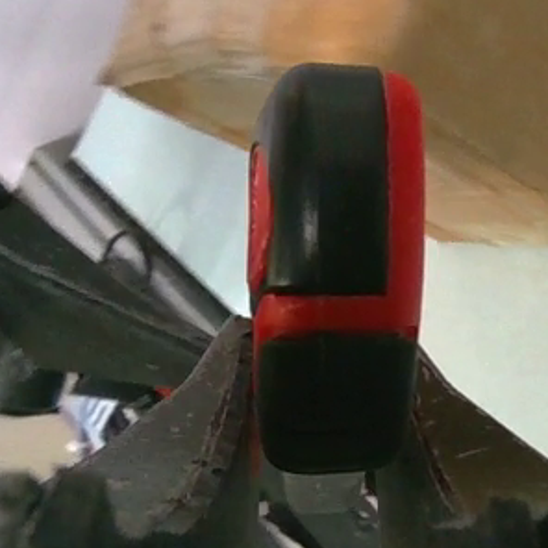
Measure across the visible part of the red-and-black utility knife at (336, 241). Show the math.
Physical size ≈ 4.4 cm
Edges: (336, 65), (336, 471)
Size in the image = 471 - 65 = 406 px
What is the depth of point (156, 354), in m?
0.201
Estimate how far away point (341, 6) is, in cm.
19.9
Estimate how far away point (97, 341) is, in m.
0.205
